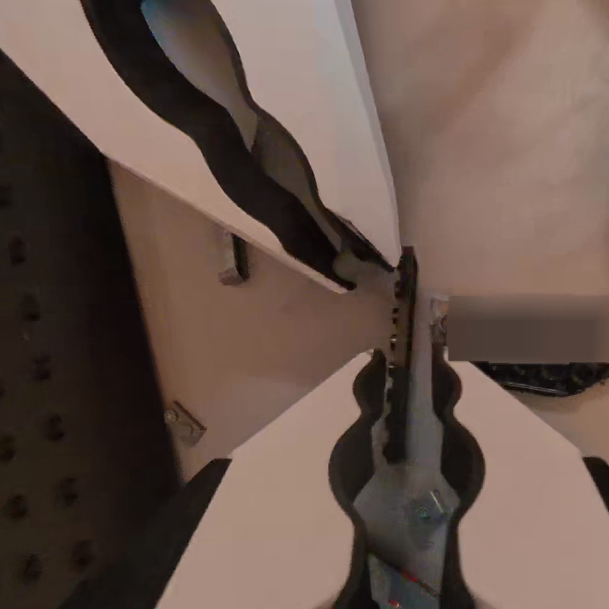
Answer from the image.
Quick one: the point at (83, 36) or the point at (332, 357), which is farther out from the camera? point at (332, 357)
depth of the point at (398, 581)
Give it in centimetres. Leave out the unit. 14.8
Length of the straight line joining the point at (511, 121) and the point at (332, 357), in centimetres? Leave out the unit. 9.3
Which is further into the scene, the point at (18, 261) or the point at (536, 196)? point at (18, 261)
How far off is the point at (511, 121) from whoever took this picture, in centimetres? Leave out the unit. 17.0
